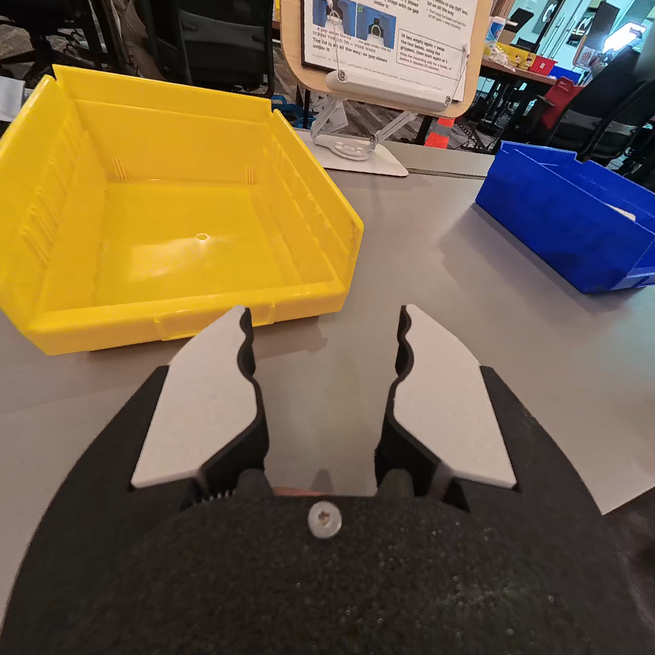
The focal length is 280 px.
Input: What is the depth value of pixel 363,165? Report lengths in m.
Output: Roughly 0.543 m.
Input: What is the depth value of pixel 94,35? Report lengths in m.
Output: Roughly 1.628 m.
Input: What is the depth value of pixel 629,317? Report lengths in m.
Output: Roughly 0.392 m.
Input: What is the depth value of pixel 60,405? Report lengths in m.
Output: Roughly 0.180 m.
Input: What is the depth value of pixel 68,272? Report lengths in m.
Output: Roughly 0.203 m.
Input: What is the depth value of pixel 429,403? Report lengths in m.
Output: Roughly 0.076 m.
